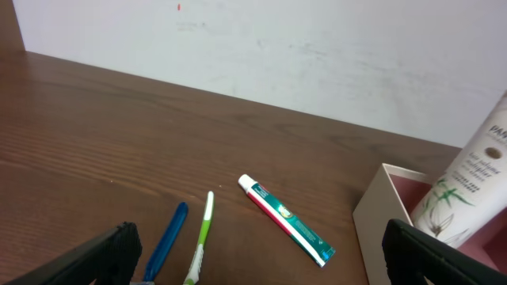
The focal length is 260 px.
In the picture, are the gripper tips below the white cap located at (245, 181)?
Yes.
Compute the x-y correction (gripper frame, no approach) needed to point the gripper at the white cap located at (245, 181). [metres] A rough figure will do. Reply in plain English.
To line the gripper up with the white cap located at (245, 181) in its own frame, it should move 0.01 meters to the left and 0.12 meters down.
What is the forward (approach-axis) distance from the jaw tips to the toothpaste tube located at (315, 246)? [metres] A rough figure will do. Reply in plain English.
Around 0.14 meters to go.
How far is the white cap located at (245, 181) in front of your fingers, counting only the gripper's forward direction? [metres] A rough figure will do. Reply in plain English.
Roughly 0.21 meters ahead of the tips.
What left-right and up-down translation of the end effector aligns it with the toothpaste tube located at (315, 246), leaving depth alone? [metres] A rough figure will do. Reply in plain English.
Correction is 0.07 meters to the right and 0.16 meters down.
